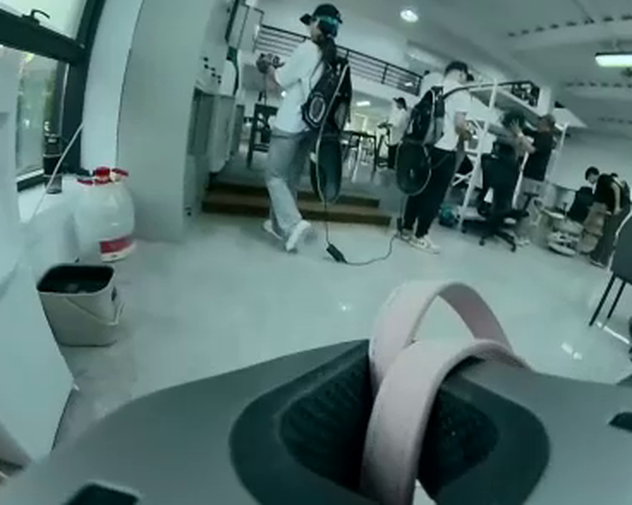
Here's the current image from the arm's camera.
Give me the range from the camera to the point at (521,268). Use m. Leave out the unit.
2.00

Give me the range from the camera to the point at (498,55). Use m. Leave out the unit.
2.59

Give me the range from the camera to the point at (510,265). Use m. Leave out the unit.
2.06

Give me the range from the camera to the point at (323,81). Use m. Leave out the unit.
1.39

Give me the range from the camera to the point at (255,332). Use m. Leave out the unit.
1.08

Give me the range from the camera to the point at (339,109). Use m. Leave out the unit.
1.51

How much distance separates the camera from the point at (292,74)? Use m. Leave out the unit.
1.41

